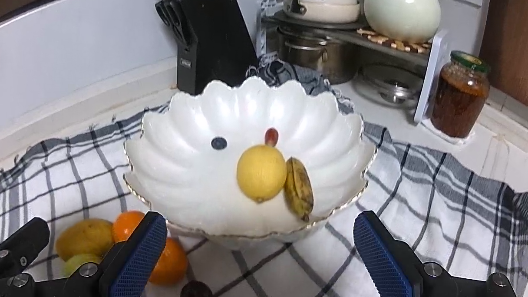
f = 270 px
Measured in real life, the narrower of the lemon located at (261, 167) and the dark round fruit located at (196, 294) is the dark round fruit.
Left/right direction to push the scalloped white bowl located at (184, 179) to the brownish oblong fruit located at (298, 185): right.
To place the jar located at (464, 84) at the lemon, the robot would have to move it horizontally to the left in the image.
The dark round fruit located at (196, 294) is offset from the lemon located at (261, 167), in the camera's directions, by 0.056 meters left, 0.103 meters down and 0.078 meters back.
